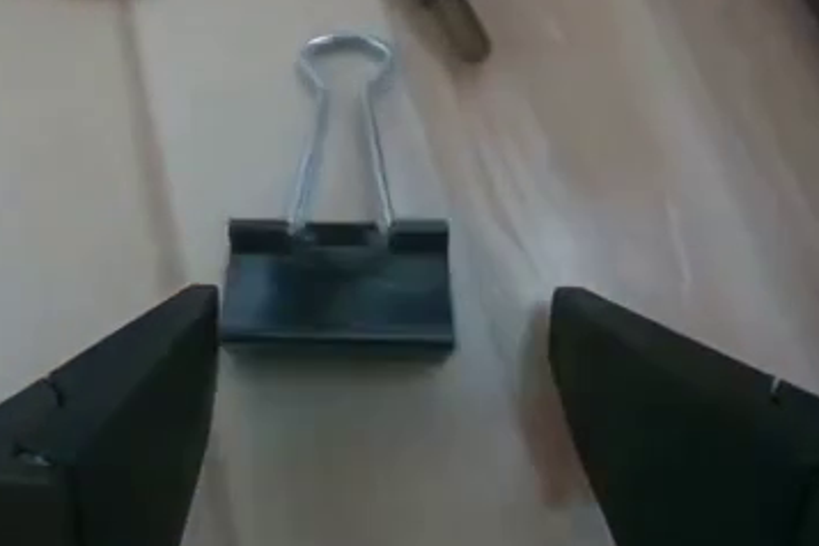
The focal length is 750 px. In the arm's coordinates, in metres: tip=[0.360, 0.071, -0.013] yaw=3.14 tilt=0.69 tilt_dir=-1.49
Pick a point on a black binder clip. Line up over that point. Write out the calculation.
Black binder clip: at (338, 287)
Spot straight below the gripper: (390, 313)
Gap right in the image ~ -0.007 m
Gap up in the image ~ 0.004 m
Image right, in the arm's axes = (cos(yaw), sin(yaw)) = (cos(3.14), sin(3.14)) = (-1.000, 0.002)
Image up, in the arm's axes = (-sin(yaw), cos(yaw)) = (-0.002, -1.000)
Move = gap right * image right + gap up * image up = -0.007 * (-1.000, 0.002) + 0.004 * (-0.002, -1.000) = (0.007, -0.004) m
Target = tip + move = (0.360, 0.071) + (0.007, -0.004) = (0.367, 0.067) m
Length of the move = sqrt(0.007**2 + (-0.004)**2) = 0.008 m
Lined up before the move (within 0.02 m)? 0.008 < 0.02, so yes
